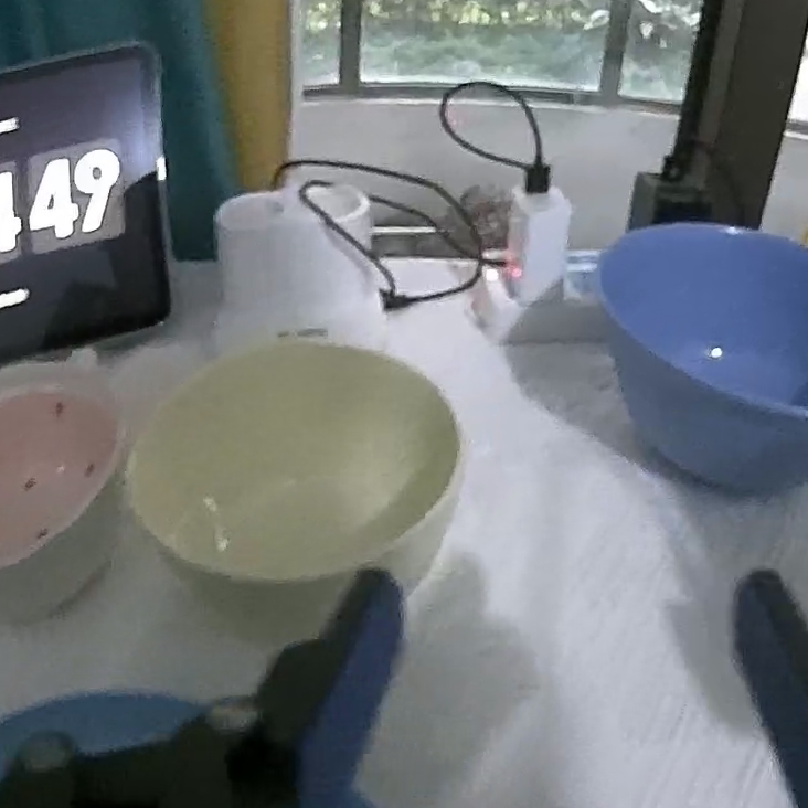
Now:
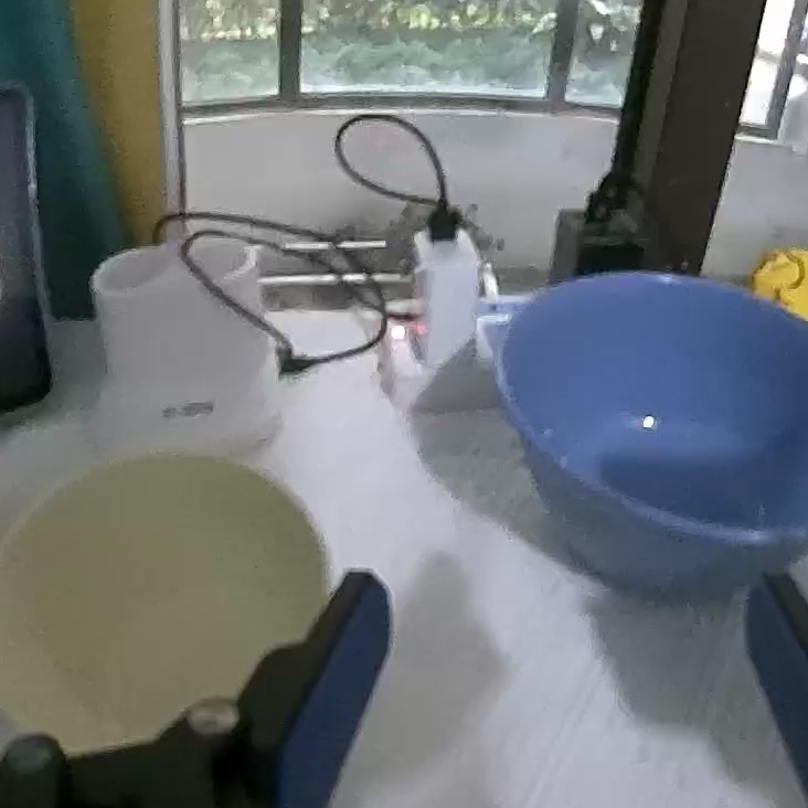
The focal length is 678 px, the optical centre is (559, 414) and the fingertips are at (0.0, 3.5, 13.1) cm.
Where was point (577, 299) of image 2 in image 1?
[658, 242]
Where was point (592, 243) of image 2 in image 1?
[666, 198]
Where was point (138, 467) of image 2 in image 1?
[282, 354]
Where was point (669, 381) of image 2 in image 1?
[737, 314]
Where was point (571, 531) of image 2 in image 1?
[656, 430]
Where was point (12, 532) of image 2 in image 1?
[159, 406]
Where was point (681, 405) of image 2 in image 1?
[748, 334]
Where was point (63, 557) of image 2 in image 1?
[210, 430]
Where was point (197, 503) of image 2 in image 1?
[337, 390]
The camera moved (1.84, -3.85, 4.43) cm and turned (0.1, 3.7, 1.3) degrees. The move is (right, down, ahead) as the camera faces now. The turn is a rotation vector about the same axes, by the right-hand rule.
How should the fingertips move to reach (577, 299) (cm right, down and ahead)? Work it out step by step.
In image 1: (658, 242)
Lens distortion: too large to triangulate
Depth by eye: about 29.3 cm
Right of the camera = (x - centre x) * depth / focal length = (577 - 559) * 29.3 / 678 = 0.8 cm
Down from the camera = (y - centre y) * depth / focal length = (299 - 414) * 29.3 / 678 = -5.0 cm
Offset = (right, down, depth) - fingertips = (0.8, -5.0, 29.3) - (0.0, 3.5, 13.1) = (0.8, -8.5, 16.2) cm
If I closed now, would that point be between the fingertips? no
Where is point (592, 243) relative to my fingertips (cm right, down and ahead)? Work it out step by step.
In image 1: (666, 198)
Lens distortion: too large to triangulate
Depth by eye: about 33.4 cm
Right of the camera: about 1.6 cm
Down from the camera: about -8.6 cm
Offset = (right, down, depth) - fingertips = (1.6, -8.6, 33.4) - (0.0, 3.5, 13.1) = (1.6, -12.1, 20.3) cm
If I closed now, would that point be between the fingertips? no
